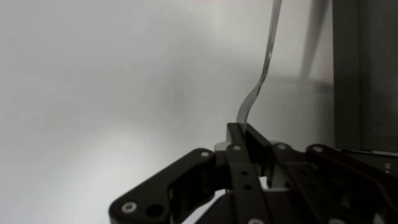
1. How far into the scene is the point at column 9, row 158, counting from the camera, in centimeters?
Estimated at 18.0 centimeters.
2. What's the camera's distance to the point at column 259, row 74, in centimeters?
About 23.3 centimeters.
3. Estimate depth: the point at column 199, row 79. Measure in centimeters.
Depth: 21.8 centimeters.
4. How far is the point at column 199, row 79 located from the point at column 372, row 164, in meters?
About 0.161 meters.
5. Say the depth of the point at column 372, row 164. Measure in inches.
The depth is 7.2 inches.
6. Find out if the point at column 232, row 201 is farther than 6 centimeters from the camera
Yes.
